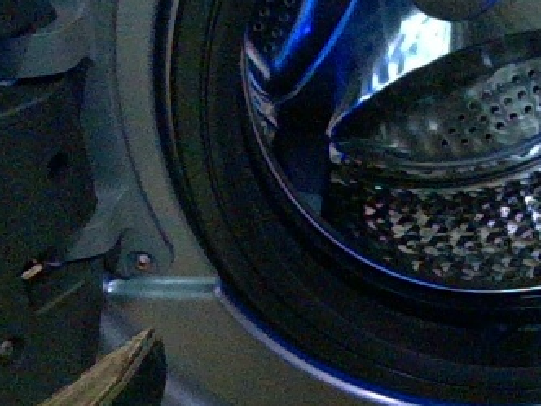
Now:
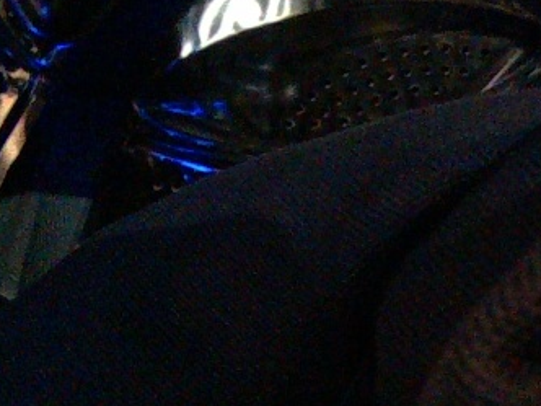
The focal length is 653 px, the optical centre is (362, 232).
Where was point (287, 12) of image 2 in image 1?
[445, 51]
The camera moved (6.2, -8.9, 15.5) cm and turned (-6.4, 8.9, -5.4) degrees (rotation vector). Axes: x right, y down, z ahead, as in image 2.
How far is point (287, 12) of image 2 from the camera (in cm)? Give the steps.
Match in image 1: (445, 51)
Lens distortion: small
Corrected for the turn = (445, 51) rotated by (6.4, -8.9, 5.4) degrees = (365, -24)
Shift in x = 365 - 287 = 78 px
Pixels from centre = 365 - 362 = 3 px
Depth = (focal length · move right - pixels from centre · move ahead) / shift = (653 · 6.2 - 3 · 15.5) / 78 = (4048.6 - 46.5) / 78 = 4002.1 / 78 = 51.3 cm
